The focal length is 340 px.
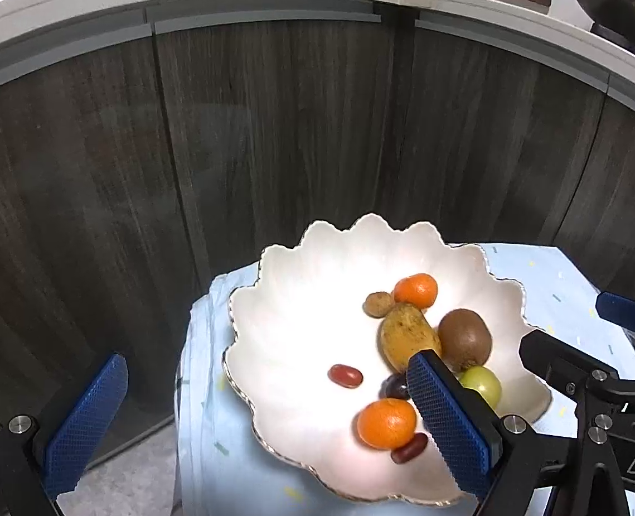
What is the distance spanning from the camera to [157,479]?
0.569 m

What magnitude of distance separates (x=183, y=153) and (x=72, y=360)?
314mm

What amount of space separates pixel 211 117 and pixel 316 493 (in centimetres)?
38.8

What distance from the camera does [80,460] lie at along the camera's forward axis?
0.061 metres

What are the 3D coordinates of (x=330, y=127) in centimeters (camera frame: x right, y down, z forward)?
(2.6, -20.9, 52.4)

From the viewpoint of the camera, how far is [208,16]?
11.06 inches

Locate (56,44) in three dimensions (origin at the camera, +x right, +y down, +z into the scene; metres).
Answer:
(-0.215, -0.187, 0.185)

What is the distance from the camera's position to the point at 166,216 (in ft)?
1.243

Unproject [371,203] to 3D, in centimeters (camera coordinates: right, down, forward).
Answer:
(12.4, -12.1, 76.2)

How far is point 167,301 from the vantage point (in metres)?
0.445

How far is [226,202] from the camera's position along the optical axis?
44.2 cm

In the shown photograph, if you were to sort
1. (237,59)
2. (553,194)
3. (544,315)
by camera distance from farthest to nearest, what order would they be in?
(553,194)
(544,315)
(237,59)

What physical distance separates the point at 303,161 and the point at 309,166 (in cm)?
2.2

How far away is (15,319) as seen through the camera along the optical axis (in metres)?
0.269

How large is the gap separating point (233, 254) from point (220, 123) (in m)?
0.205

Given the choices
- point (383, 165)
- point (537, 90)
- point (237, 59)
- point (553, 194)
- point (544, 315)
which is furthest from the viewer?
point (383, 165)

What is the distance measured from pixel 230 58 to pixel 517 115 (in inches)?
17.18

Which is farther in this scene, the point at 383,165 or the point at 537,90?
the point at 383,165

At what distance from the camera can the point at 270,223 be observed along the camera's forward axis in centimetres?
53.3

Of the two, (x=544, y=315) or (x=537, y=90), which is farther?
(x=537, y=90)

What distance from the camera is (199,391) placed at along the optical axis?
0.266m

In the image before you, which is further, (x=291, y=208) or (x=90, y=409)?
(x=291, y=208)

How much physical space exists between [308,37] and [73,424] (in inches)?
18.83
